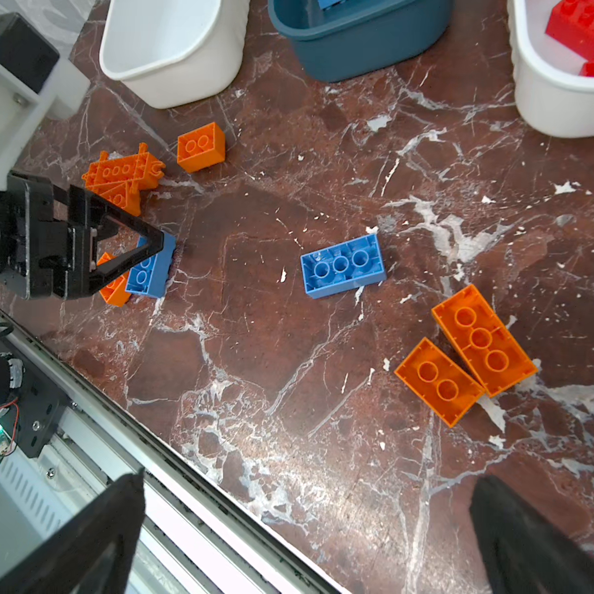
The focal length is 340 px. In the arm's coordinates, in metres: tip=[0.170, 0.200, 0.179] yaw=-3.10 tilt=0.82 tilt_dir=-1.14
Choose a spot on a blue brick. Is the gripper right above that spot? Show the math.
Blue brick: at (343, 267)
Spot straight below the gripper: (385, 434)
Error right in the picture ≈ -0.025 m
Error up in the picture ≈ 0.123 m
Picture right, in the arm's axes = (cos(yaw), sin(yaw)) = (cos(-3.10), sin(-3.10)) = (-0.999, -0.042)
Picture up, in the arm's axes = (-sin(yaw), cos(yaw)) = (0.042, -0.999)
Move = error right × picture right + error up × picture up = -0.025 × (-0.999, -0.042) + 0.123 × (0.042, -0.999) = (0.030, -0.122) m
New position = tip + move = (0.170, 0.200) + (0.030, -0.122) = (0.200, 0.078) m
Distance to move = √(0.030² + (-0.122)²) = 0.126 m
Lined up (within 0.02 m)? 0.126 ≥ 0.02, so no
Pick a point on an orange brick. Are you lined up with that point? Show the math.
Orange brick: at (429, 372)
Spot straight below the gripper: (385, 434)
Error right in the picture ≈ 0.036 m
Error up in the picture ≈ 0.040 m
Picture right, in the arm's axes = (cos(yaw), sin(yaw)) = (cos(-3.10), sin(-3.10)) = (-0.999, -0.042)
Picture up, in the arm's axes = (-sin(yaw), cos(yaw)) = (0.042, -0.999)
Move = error right × picture right + error up × picture up = 0.036 × (-0.999, -0.042) + 0.040 × (0.042, -0.999) = (-0.034, -0.041) m
New position = tip + move = (0.170, 0.200) + (-0.034, -0.041) = (0.136, 0.159) m
Distance to move = √((-0.034)² + (-0.041)²) = 0.053 m
Lined up (within 0.02 m)? 0.053 ≥ 0.02, so no
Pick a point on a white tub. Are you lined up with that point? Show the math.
White tub: at (570, 106)
Spot straight below the gripper: (385, 434)
Error right in the picture ≈ 0.135 m
Error up in the picture ≈ 0.190 m
Picture right, in the arm's axes = (cos(yaw), sin(yaw)) = (cos(-3.10), sin(-3.10)) = (-0.999, -0.042)
Picture up, in the arm's axes = (-sin(yaw), cos(yaw)) = (0.042, -0.999)
Move = error right × picture right + error up × picture up = 0.135 × (-0.999, -0.042) + 0.190 × (0.042, -0.999) = (-0.127, -0.195) m
New position = tip + move = (0.170, 0.200) + (-0.127, -0.195) = (0.043, 0.005) m
Distance to move = √((-0.127)² + (-0.195)²) = 0.233 m
Lined up (within 0.02 m)? 0.233 ≥ 0.02, so no
